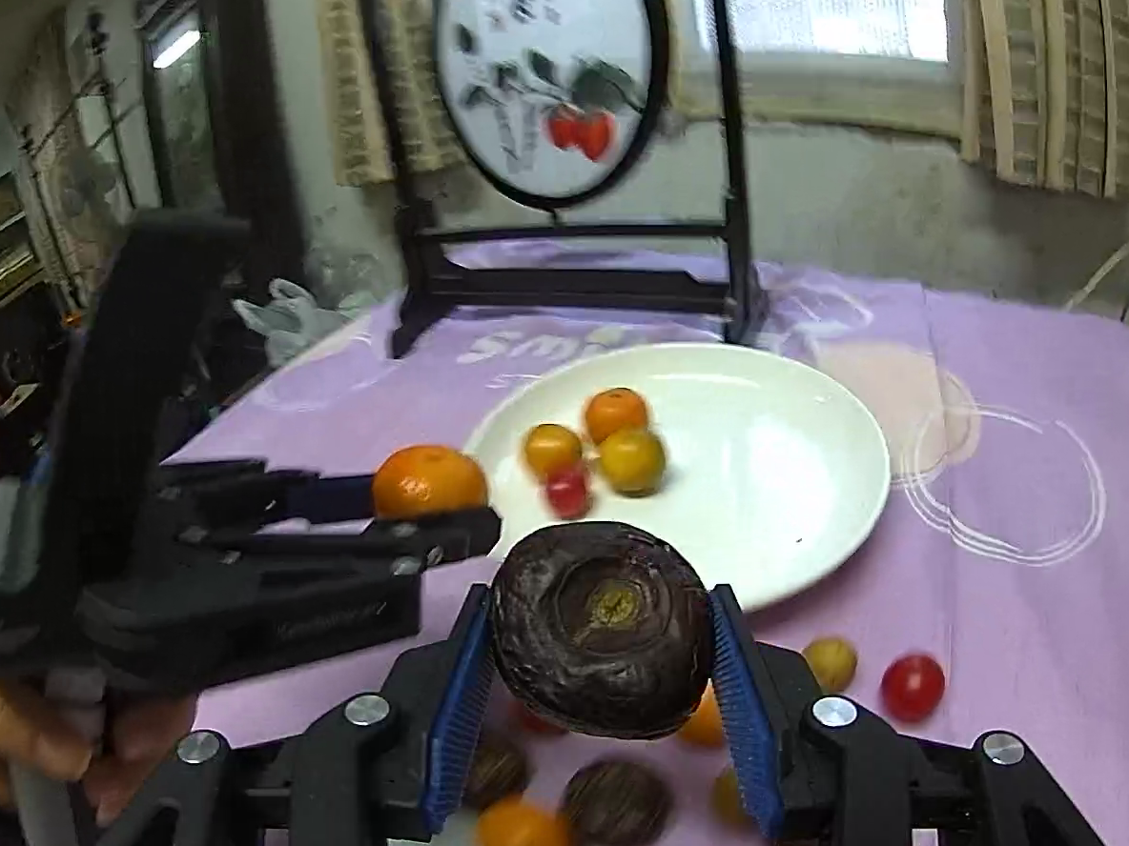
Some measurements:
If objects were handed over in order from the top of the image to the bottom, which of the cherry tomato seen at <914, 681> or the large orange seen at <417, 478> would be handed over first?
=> the large orange
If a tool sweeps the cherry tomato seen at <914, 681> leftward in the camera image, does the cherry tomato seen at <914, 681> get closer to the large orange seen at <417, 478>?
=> yes
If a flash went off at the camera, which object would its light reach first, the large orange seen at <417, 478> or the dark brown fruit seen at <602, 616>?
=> the dark brown fruit
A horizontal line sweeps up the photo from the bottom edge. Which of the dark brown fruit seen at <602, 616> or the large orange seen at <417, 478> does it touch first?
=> the dark brown fruit
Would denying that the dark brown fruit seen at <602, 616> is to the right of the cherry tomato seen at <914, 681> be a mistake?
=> no
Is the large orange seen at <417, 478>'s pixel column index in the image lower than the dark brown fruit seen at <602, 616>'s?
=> yes
